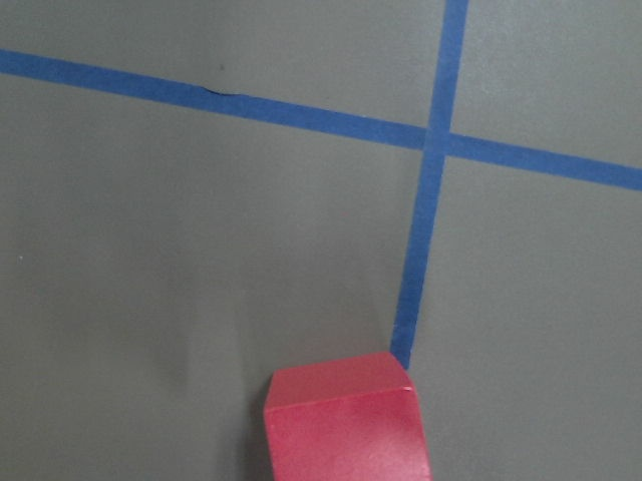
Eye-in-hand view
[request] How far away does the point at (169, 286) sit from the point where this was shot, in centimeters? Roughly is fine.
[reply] approx. 21 cm
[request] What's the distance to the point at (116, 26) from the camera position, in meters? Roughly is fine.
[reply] approx. 0.21 m
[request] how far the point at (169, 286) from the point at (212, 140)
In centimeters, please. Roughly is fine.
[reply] approx. 6 cm
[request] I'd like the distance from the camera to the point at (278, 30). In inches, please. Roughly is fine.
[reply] approx. 8 in
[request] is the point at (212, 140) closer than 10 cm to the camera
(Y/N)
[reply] N
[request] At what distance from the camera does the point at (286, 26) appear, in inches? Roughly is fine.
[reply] approx. 8 in
